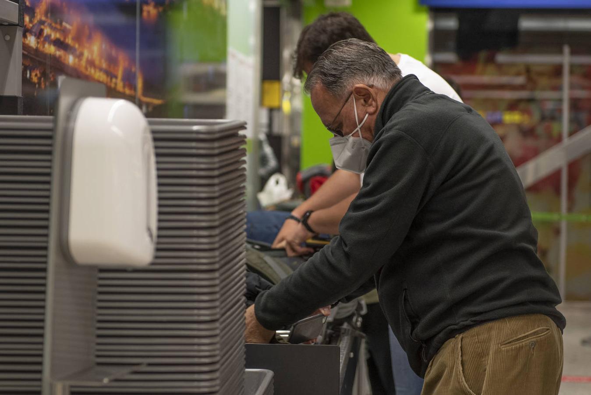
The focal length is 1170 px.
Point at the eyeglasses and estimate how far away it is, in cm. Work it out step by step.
Location: (337, 113)
Endpoints: (330, 132), (369, 83)
Apparent size = √((369 - 330)² + (132 - 83)²) = 63 px
Real size ≈ 12.1 cm
Distance = focal length × real size / apparent size = 1170 × 12.1 / 63 = 224.7 cm
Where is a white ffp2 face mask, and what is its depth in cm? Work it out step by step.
Location: (351, 148)
Endpoints: (348, 170), (354, 96)
Apparent size = √((354 - 348)² + (170 - 96)²) = 74 px
Real size ≈ 14.6 cm
Distance = focal length × real size / apparent size = 1170 × 14.6 / 74 = 230.8 cm
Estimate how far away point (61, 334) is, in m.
1.405
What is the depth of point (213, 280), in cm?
156.4
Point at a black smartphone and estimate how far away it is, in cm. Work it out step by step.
Location: (306, 328)
Endpoints: (288, 341), (325, 316)
Apparent size = √((325 - 288)² + (341 - 316)²) = 45 px
Real size ≈ 8.0 cm
Distance = focal length × real size / apparent size = 1170 × 8.0 / 45 = 208.0 cm
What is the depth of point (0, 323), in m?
1.569
